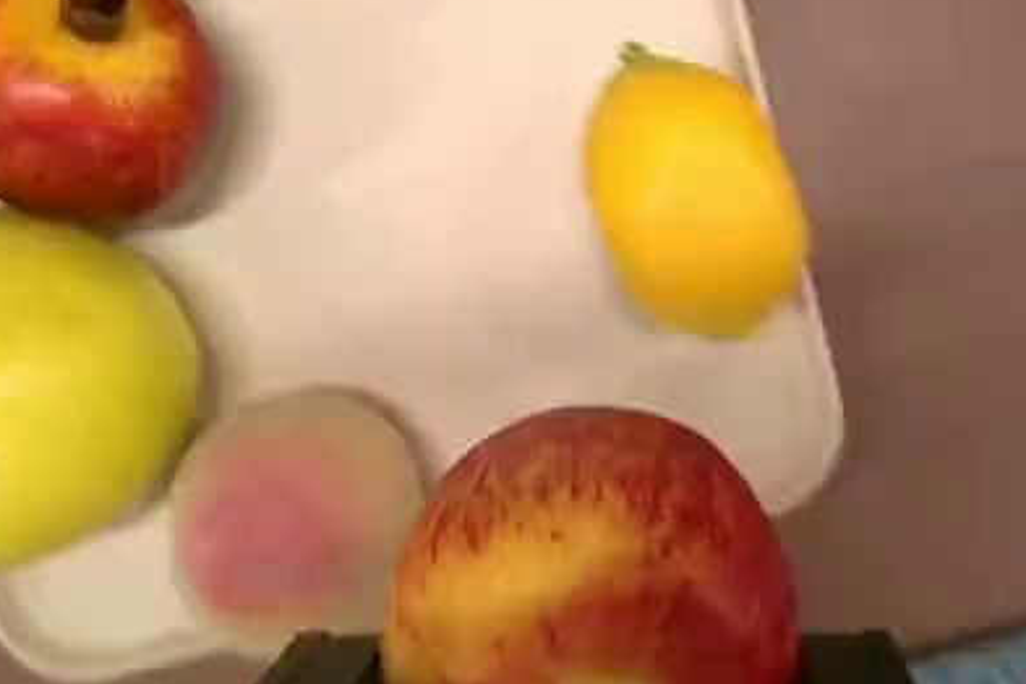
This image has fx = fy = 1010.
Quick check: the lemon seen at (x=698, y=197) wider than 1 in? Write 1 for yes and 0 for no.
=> 1
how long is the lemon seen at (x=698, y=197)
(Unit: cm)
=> Roughly 9.5 cm.
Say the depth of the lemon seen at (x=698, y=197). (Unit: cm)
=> The lemon seen at (x=698, y=197) sits about 27.9 cm away.
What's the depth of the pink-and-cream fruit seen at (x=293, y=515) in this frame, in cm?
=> I'd say 28.9 cm.
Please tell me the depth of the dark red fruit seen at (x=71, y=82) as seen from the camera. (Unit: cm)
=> 27.2 cm, roughly.
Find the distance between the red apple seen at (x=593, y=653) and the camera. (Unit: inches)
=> 4.8 in from the camera.
